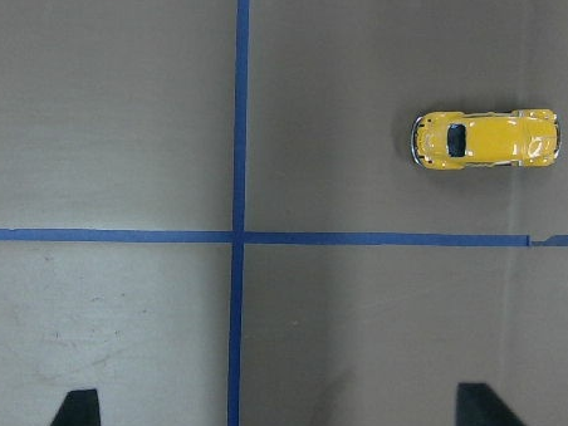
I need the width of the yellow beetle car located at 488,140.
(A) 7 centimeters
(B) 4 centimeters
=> B
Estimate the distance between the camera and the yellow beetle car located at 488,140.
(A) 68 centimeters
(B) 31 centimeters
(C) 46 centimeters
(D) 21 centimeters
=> C
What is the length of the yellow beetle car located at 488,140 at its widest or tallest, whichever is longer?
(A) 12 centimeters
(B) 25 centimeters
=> A
